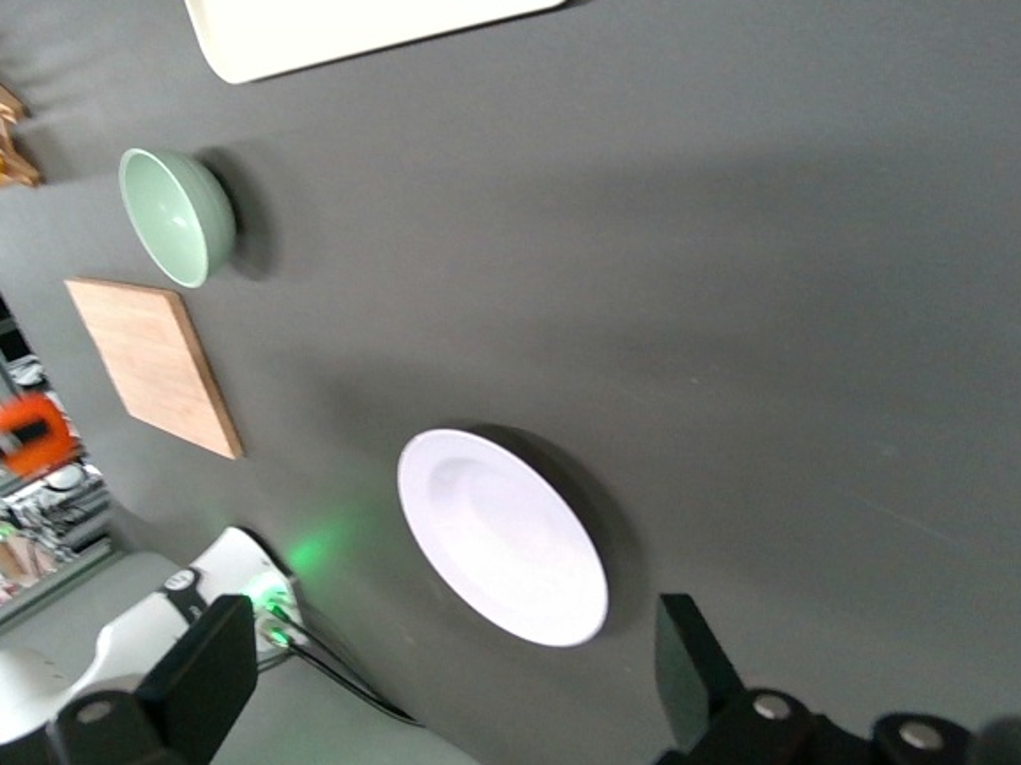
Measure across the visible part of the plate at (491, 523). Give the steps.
True span ≈ 22.1 cm
Edge pixels: (413, 438), (591, 637)
Span in the image = √((591 − 413)² + (637 − 438)²) = 267 px
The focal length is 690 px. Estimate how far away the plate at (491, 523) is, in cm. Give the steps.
Depth = focal length × true span / span in the image = 690 × 22.1 / 267 = 57.1 cm
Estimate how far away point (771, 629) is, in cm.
47.5
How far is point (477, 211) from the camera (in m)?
0.47
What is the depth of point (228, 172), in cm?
63.9
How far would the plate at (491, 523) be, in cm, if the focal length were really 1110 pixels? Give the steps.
Depth = focal length × true span / span in the image = 1110 × 22.1 / 267 = 91.9 cm
